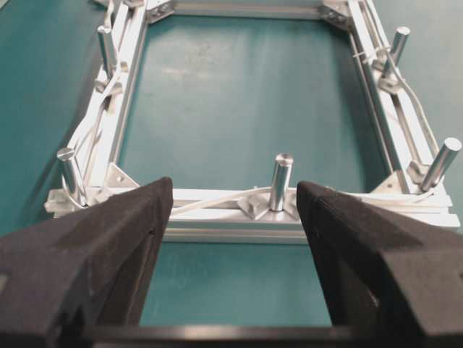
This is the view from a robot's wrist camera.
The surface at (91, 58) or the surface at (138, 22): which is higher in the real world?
the surface at (138, 22)

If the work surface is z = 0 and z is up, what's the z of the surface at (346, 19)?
~0.018 m

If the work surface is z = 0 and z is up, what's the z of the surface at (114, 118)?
~0.022 m

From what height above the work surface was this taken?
~0.312 m

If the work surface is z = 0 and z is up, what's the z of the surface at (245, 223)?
~0.026 m

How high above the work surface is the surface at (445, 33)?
~0.000 m

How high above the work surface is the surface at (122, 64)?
~0.031 m

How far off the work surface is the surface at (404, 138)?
~0.026 m

